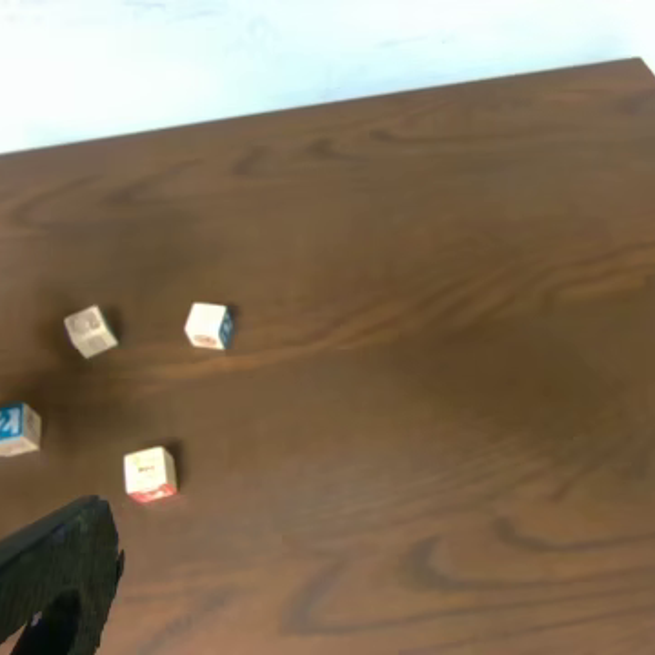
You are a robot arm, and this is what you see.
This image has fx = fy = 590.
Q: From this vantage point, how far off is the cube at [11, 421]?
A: 47 centimeters
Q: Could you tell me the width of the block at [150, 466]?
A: 3 centimeters
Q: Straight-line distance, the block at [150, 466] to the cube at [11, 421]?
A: 12 centimeters
